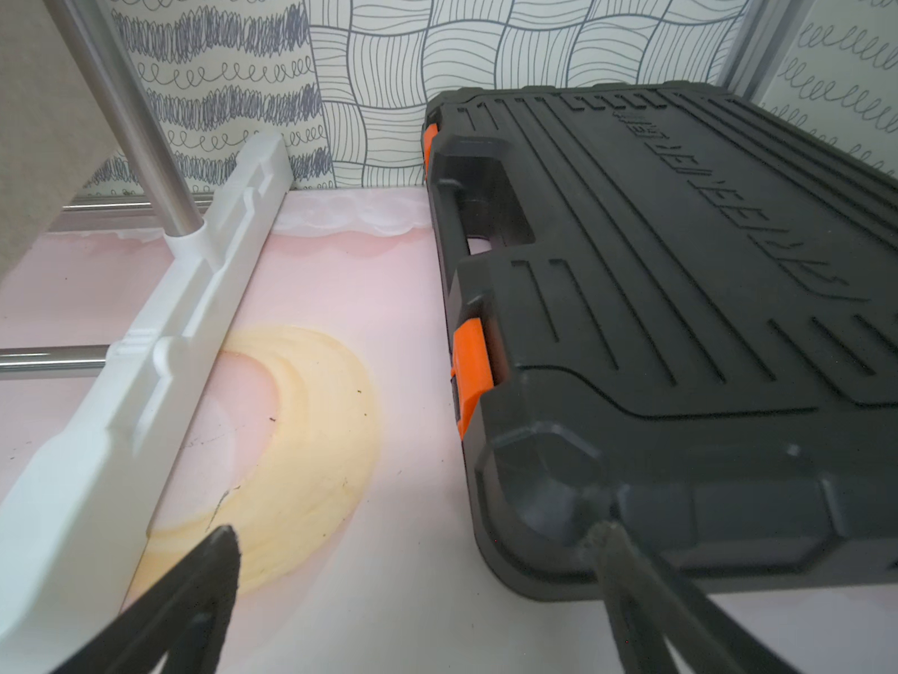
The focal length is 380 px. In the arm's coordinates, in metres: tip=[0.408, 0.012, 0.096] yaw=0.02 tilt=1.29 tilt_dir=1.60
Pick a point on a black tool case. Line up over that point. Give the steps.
Black tool case: pixel (712, 298)
Where the gripper would land: (419, 628)
Gap right in the image ≈ 0.129 m
Gap up in the image ≈ 0.095 m
Image right, in the arm's axes = (cos(yaw), sin(yaw)) = (cos(0.02), sin(0.02)) = (1.000, 0.020)
Image up, in the arm's axes = (-sin(yaw), cos(yaw)) = (-0.020, 1.000)
Move = gap right × image right + gap up × image up = 0.129 × (1.000, 0.020) + 0.095 × (-0.020, 1.000) = (0.127, 0.098) m
New position = tip + move = (0.408, 0.012) + (0.127, 0.098) = (0.535, 0.110) m
Distance to move = √(0.127² + 0.098²) = 0.160 m
Lined up already (within 0.02 m)? 0.160 ≥ 0.02, so no
